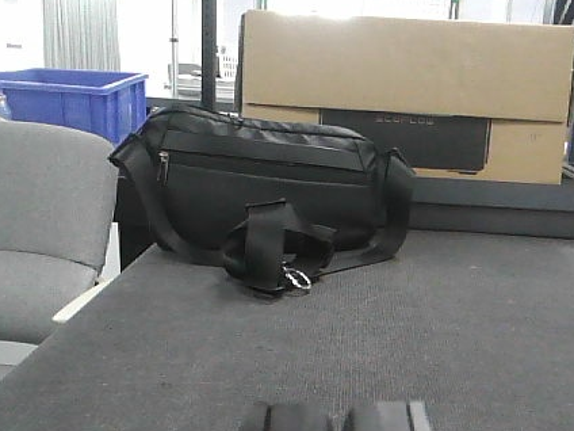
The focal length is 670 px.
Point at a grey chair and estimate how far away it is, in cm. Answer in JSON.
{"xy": [3, 232], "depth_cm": 120.5}
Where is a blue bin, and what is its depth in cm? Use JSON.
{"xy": [58, 96], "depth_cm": 145.3}
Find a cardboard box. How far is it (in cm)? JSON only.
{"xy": [409, 90], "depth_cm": 90.8}
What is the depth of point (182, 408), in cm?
44.8
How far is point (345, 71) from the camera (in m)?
0.906
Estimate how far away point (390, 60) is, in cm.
90.1
